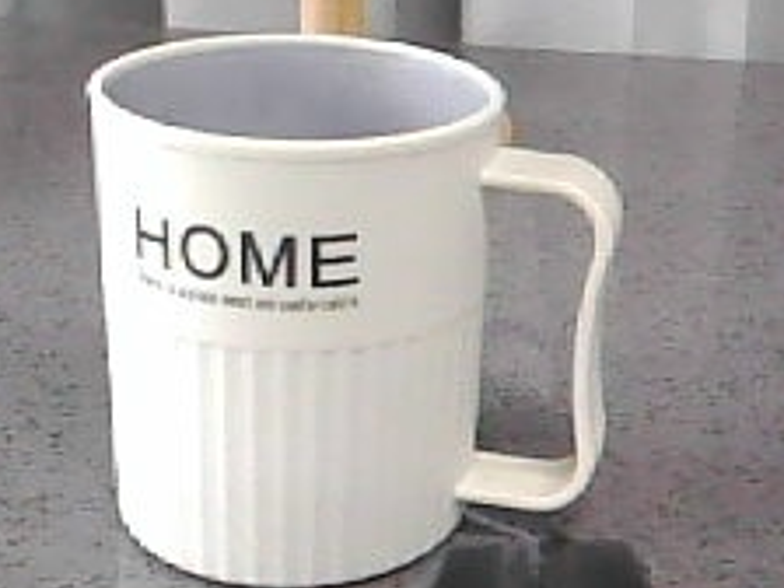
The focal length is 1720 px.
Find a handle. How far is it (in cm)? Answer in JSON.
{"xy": [519, 484], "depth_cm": 37.1}
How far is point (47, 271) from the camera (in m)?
0.491
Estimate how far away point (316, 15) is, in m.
0.608
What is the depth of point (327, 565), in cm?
34.9
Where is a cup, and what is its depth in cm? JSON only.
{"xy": [295, 187], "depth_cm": 31.4}
